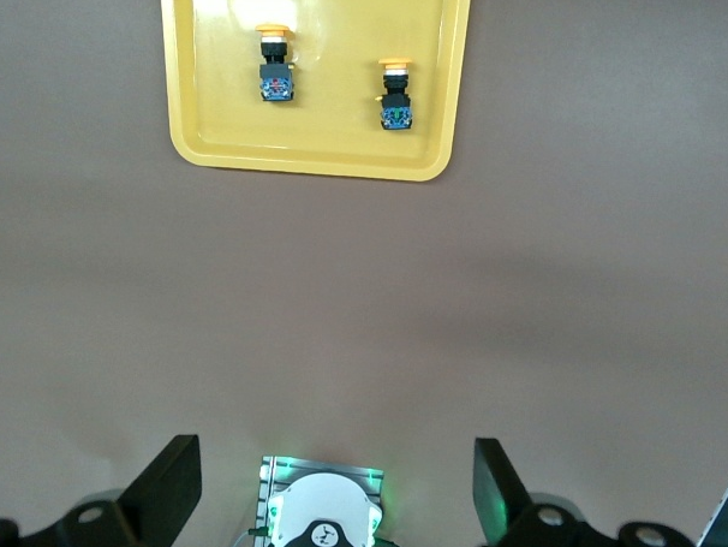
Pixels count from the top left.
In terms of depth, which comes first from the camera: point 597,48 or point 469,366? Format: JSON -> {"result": "point 597,48"}
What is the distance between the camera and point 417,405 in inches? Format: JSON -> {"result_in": 27.7}
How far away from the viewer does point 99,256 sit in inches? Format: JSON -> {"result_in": 24.9}
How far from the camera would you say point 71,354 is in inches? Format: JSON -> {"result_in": 26.8}
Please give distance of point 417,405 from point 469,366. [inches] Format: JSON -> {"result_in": 4.0}
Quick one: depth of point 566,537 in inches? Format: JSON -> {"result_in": 3.8}
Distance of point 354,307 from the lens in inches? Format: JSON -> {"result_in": 25.6}
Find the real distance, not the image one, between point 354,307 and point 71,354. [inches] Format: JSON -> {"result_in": 16.6}
